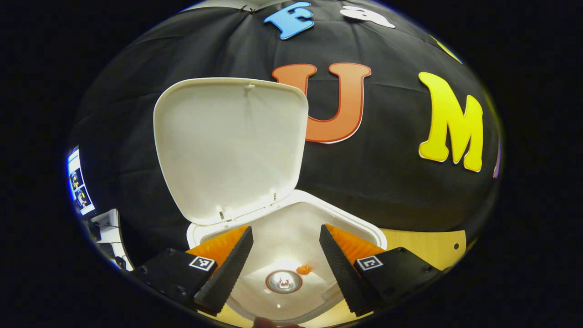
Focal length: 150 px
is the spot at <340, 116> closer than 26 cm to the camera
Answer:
No
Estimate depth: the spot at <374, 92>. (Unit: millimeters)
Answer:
About 298 mm
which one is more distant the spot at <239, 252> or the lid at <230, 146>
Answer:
The lid at <230, 146>
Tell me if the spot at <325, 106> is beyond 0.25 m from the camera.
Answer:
Yes
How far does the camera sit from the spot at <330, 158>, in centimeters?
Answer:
About 41.5 cm
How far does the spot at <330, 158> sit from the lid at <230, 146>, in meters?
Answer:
About 0.323 m
